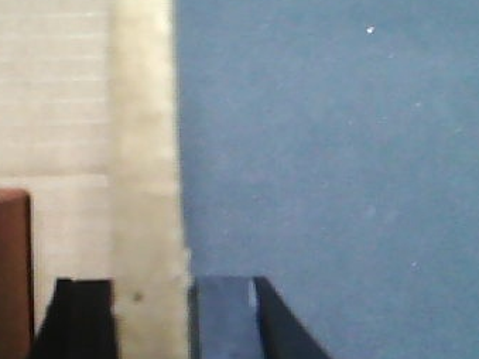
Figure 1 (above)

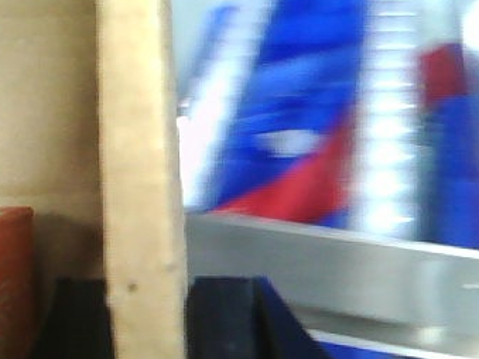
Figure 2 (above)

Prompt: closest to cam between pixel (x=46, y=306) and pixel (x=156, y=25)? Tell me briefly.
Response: Pixel (x=156, y=25) sits closer.

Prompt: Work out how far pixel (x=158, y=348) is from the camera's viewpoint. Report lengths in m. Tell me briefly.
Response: 0.08 m, roughly.

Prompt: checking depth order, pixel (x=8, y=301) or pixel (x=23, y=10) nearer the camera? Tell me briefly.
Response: Closer: pixel (x=8, y=301)

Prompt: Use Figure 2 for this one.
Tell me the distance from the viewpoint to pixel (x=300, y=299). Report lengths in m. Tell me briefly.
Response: It's 0.44 m away.

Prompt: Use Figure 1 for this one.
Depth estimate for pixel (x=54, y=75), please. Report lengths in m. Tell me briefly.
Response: Its depth is about 0.25 m.

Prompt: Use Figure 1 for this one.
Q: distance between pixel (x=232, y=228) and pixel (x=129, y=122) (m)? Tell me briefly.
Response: About 0.44 m, straight-line.

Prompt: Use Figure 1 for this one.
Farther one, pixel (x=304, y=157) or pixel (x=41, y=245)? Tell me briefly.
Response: Pixel (x=304, y=157), by depth.

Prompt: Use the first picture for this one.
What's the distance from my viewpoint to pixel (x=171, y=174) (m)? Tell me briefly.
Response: Approximately 0.08 m.

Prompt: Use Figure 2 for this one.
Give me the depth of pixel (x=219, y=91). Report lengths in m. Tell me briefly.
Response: Roughly 0.69 m.

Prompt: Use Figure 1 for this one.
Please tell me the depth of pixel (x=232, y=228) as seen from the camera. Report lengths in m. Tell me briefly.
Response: About 0.52 m.

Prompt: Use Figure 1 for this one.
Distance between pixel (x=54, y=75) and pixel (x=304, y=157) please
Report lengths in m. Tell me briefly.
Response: The distance is about 0.32 m.

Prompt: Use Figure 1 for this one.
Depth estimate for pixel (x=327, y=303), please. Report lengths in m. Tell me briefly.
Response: 0.51 m or so.

